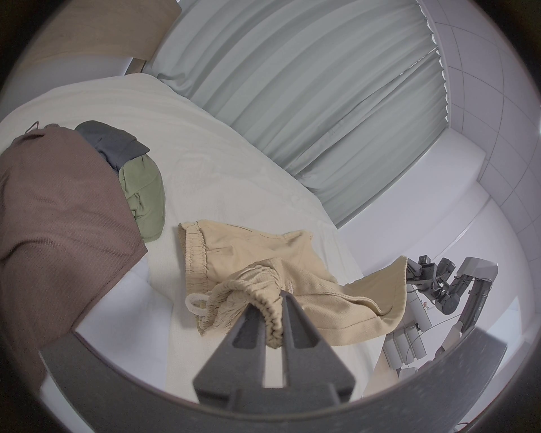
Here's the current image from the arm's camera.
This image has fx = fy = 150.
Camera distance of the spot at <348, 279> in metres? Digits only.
0.64

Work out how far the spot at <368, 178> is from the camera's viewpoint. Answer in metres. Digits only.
1.60

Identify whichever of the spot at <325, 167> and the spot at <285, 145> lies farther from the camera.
spot at <325, 167>

